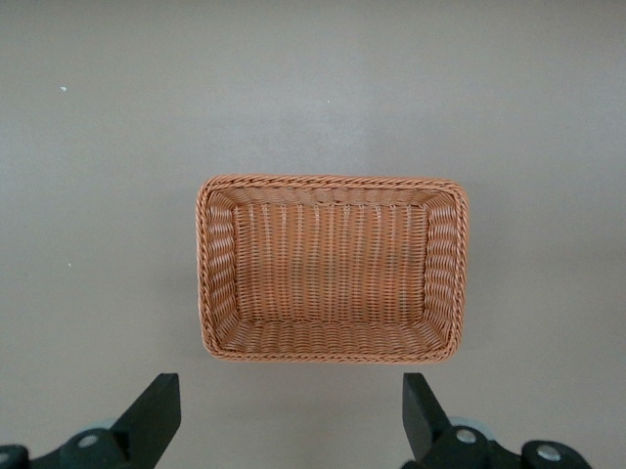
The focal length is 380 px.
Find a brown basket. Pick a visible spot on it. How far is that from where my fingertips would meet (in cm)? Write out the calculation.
Where the fingertips would meet: at (292, 381), depth ≈ 16.4 cm
Brown basket: at (323, 268), depth ≈ 54.4 cm
Forward = object depth - fingertip depth = 54.4 - 16.4 = 38.0 cm
Right of the fingertips ≈ 2.1 cm
Down from the fingertips ≈ -2.0 cm
Straight-line distance = √(forward² + right² + down²) = √(38.0² + 2.1² + (-2.0)²) = 38.1 cm
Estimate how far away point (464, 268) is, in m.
0.49
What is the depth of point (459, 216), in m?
0.48
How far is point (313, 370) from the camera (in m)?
0.57
